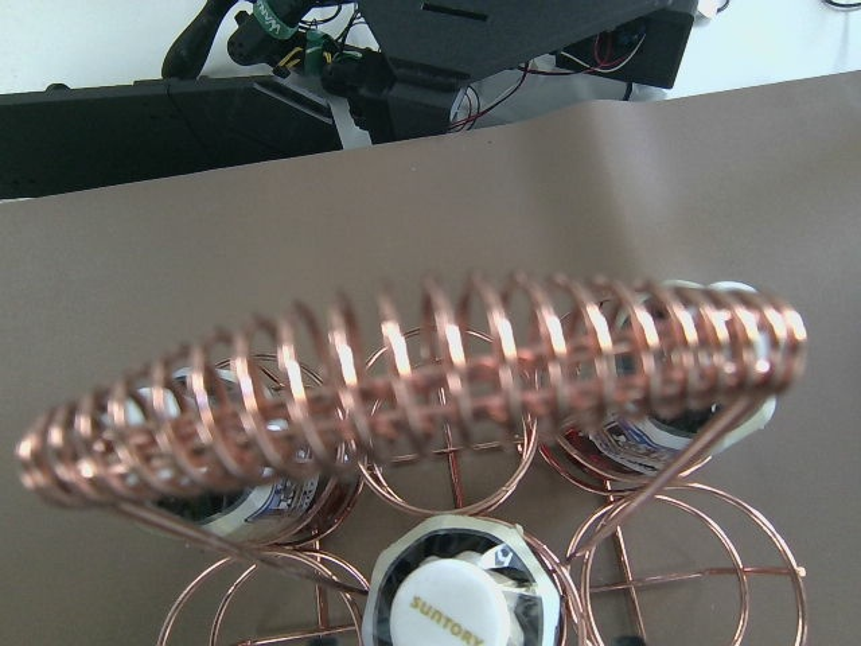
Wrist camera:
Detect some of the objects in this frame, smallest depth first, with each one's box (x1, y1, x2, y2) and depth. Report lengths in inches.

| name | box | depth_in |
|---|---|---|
| bottle with white cap | [362, 515, 561, 646] | 6.4 |
| bottle with white cap | [588, 280, 776, 475] | 8.8 |
| bottle with white cap | [156, 367, 361, 545] | 9.5 |

